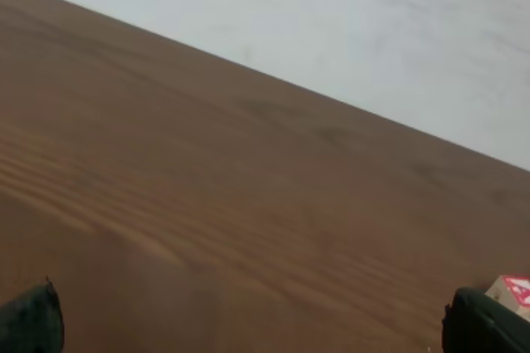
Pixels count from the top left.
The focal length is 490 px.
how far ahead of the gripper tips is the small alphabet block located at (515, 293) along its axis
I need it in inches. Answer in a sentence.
In the pointing direction, the distance still to close between the jaws and the small alphabet block located at (515, 293) is 7.8in.
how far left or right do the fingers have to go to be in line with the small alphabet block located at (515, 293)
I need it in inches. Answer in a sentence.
In the left-right direction, the small alphabet block located at (515, 293) is displaced from the claw by 7.5in right.
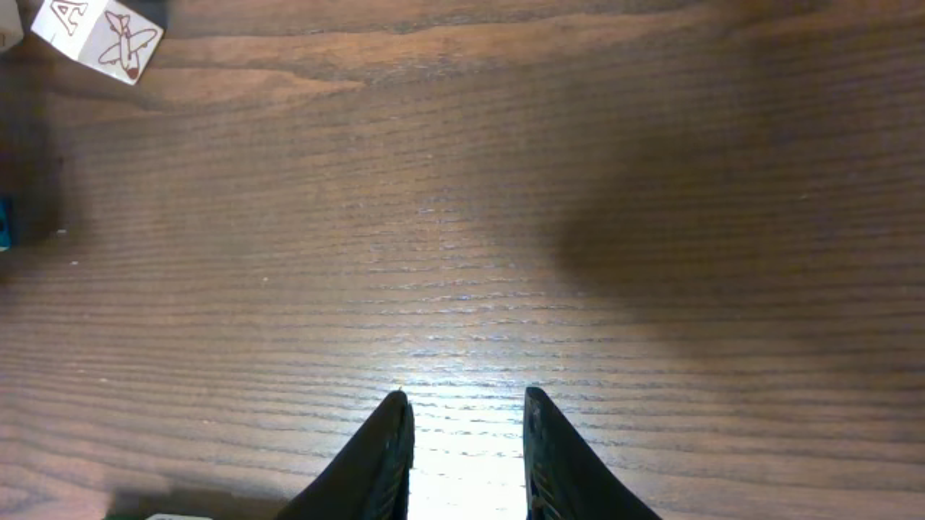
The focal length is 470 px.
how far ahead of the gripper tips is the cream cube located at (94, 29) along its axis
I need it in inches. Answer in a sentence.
In the pointing direction, the distance still to close between the jaws and the cream cube located at (94, 29) is 5.4in.
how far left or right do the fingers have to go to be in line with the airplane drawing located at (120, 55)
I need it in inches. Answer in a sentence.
In the left-right direction, the airplane drawing located at (120, 55) is displaced from the claw by 5.9in left.
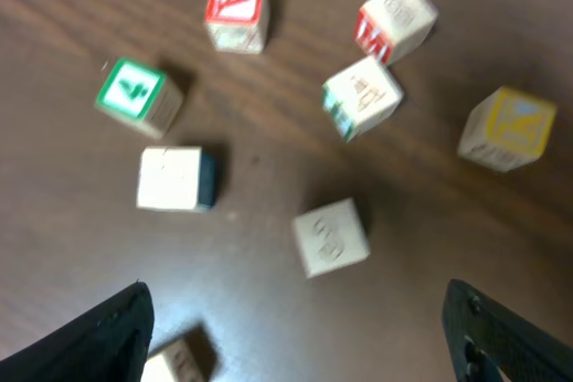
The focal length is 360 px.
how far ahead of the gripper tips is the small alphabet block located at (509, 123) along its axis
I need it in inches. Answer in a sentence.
In the pointing direction, the distance still to close between the jaws and the small alphabet block located at (509, 123) is 4.2in.
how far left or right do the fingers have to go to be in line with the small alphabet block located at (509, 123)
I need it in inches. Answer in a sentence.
In the left-right direction, the small alphabet block located at (509, 123) is displaced from the claw by 4.3in right.
